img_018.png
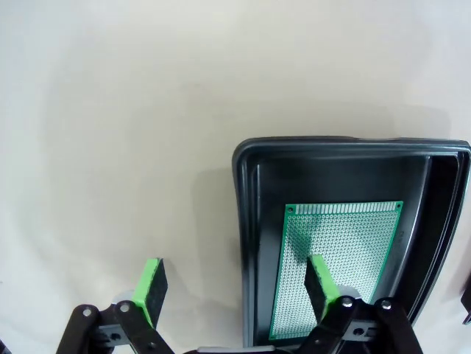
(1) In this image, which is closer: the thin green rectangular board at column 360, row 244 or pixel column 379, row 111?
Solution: pixel column 379, row 111
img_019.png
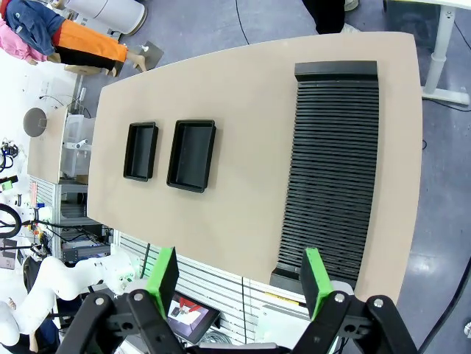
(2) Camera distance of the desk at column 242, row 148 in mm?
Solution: approx. 639mm
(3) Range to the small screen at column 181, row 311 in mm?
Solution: approx. 846mm
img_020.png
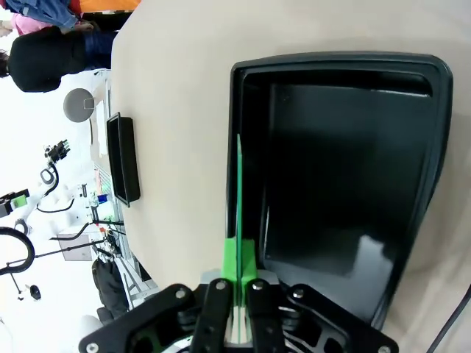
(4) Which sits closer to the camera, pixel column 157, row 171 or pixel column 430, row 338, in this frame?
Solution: pixel column 430, row 338
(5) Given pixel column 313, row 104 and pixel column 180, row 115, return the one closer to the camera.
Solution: pixel column 313, row 104
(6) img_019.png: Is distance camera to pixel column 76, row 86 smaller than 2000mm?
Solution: no
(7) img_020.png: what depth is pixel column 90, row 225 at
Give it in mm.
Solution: approx. 2103mm
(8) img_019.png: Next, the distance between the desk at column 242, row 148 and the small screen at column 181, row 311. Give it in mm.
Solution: approx. 612mm
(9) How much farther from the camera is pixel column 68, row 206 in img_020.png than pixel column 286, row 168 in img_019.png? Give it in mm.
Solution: 1561mm
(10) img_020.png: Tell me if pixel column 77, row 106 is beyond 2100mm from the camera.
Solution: no
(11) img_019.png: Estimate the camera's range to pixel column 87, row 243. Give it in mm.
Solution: approx. 2204mm
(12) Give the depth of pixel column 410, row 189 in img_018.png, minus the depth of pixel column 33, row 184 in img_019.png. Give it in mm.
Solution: -1945mm
